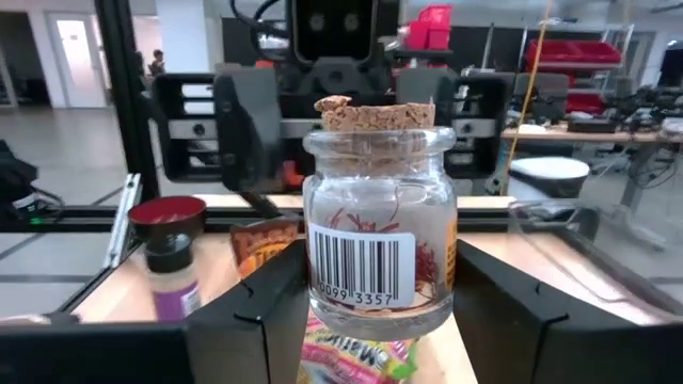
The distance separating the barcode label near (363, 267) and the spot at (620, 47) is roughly 20 feet.
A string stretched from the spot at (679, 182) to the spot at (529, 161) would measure 8 feet.
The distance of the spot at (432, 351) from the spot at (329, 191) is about 1 foot.
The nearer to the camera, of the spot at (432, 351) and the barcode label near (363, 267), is the barcode label near (363, 267).
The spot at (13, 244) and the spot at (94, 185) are 3 feet apart.
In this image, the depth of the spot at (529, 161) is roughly 7 feet.
